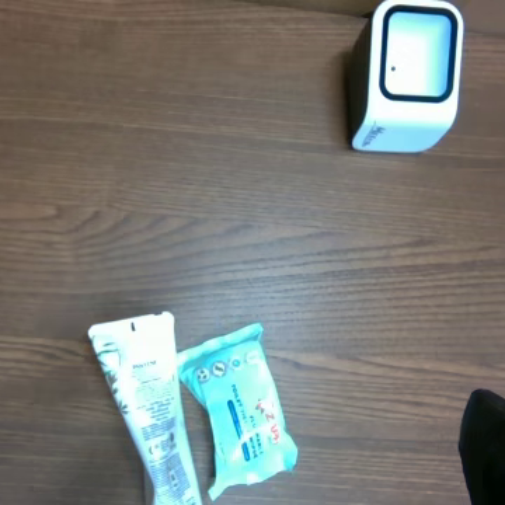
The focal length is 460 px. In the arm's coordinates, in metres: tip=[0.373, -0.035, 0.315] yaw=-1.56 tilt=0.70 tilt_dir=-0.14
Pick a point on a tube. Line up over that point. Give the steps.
Tube: at (133, 342)
Going straight down, the gripper lands at: (170, 376)
Offset right in the picture: about -0.031 m
Offset up in the picture: about 0.027 m
Picture right, in the arm's axes = (cos(yaw), sin(yaw)) = (cos(-1.56), sin(-1.56)) = (0.011, -1.000)
Picture up, in the arm's axes = (-sin(yaw), cos(yaw)) = (1.000, 0.011)
Move = offset right * picture right + offset up * picture up = -0.031 * (0.011, -1.000) + 0.027 * (1.000, 0.011) = (0.027, 0.031) m
New position = tip + move = (0.373, -0.035) + (0.027, 0.031) = (0.400, -0.004) m
Distance to move = sqrt(0.027^2 + 0.031^2) = 0.041 m
Lined up already (within 0.02 m)? 0.041 >= 0.02, so no
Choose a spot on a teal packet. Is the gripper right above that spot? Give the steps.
Teal packet: at (223, 371)
Going straight down, the gripper lands at: (170, 376)
Offset right in the picture: about 0.045 m
Offset up in the picture: about 0.005 m
Picture right, in the arm's axes = (cos(yaw), sin(yaw)) = (cos(-1.56), sin(-1.56)) = (0.011, -1.000)
Picture up, in the arm's axes = (-sin(yaw), cos(yaw)) = (1.000, 0.011)
Move = offset right * picture right + offset up * picture up = 0.045 * (0.011, -1.000) + 0.005 * (1.000, 0.011) = (0.005, -0.045) m
New position = tip + move = (0.373, -0.035) + (0.005, -0.045) = (0.378, -0.080) m
Distance to move = sqrt(0.005^2 + (-0.045)^2) = 0.045 m
Lined up (within 0.02 m)? 0.045 >= 0.02, so no
